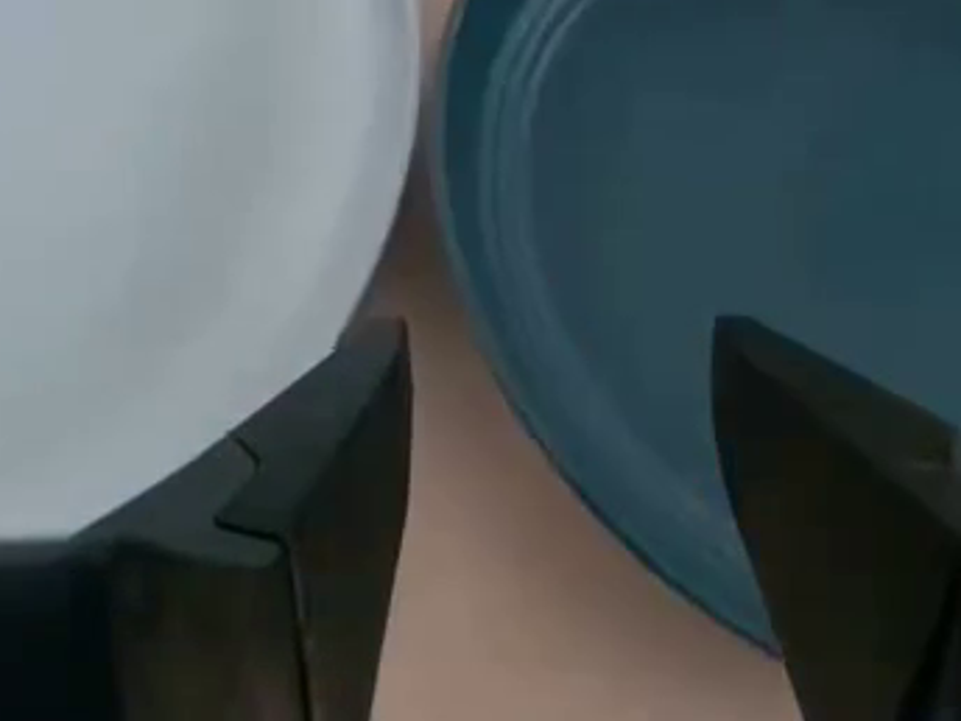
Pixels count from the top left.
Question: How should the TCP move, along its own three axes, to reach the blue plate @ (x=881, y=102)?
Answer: 8.5 centimeters to the right, 0.9 centimeters up, 11.3 centimeters forward

